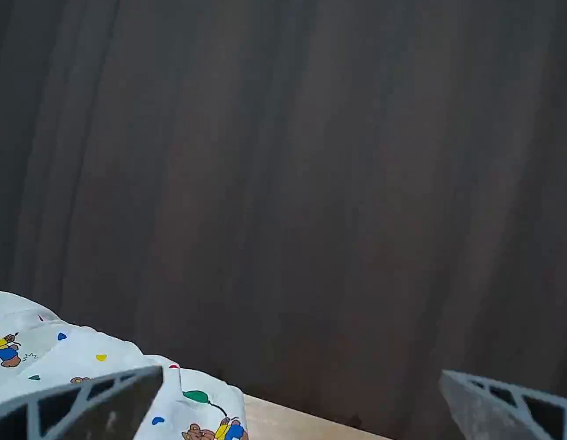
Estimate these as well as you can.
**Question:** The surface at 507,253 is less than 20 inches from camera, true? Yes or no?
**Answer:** No.

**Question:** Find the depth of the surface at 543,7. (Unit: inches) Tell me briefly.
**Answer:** Depth: 33.5 inches.

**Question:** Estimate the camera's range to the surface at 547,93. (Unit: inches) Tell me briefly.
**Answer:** It's roughly 33.6 inches from the lens.

